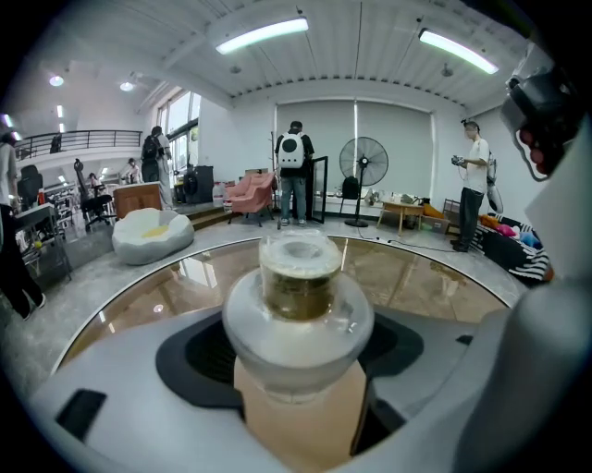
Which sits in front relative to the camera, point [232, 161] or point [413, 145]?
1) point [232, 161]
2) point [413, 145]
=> 2
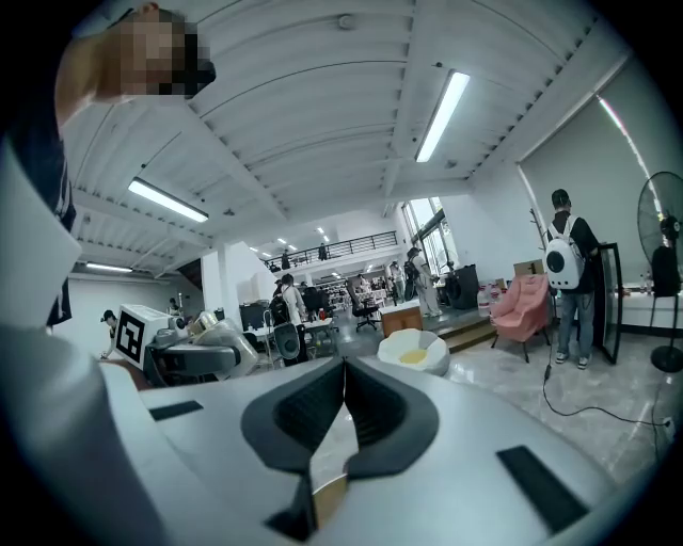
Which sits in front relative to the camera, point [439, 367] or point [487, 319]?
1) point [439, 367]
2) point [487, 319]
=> 1
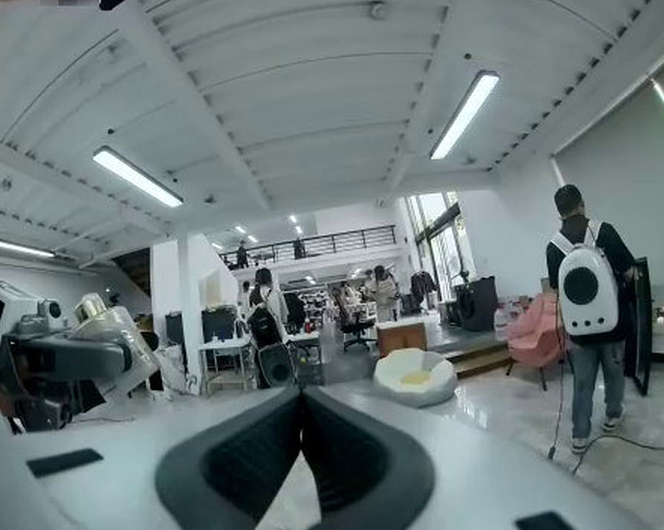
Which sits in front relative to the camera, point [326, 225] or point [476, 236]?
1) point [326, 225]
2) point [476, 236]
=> 2
